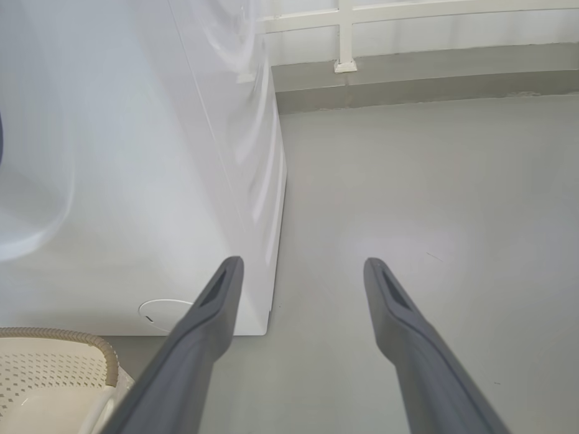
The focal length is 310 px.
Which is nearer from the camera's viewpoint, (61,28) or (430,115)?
(61,28)

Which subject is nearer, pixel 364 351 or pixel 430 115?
pixel 364 351

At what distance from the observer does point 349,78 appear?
2.869 ft

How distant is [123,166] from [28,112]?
7.8cm

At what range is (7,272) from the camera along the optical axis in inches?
13.30

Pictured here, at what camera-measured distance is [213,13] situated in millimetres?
280

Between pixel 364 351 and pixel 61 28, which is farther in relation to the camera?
pixel 364 351

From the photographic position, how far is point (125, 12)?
155 millimetres

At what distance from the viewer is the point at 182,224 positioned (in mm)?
263

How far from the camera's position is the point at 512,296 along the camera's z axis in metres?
0.436

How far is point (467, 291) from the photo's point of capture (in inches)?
17.75

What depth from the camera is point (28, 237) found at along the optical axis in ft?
1.018

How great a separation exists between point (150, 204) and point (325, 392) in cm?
30.9

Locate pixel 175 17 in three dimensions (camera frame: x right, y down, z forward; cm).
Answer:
(-7.8, -13.7, 20.3)

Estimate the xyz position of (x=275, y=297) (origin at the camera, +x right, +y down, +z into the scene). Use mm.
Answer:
(-22, 130, 488)

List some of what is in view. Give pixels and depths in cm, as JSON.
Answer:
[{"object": "white railing", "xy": [344, 18], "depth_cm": 81.5}, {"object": "low ledge", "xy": [456, 68], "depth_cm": 84.1}]

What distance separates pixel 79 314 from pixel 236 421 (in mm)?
250

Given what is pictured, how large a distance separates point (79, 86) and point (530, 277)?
59.5 cm
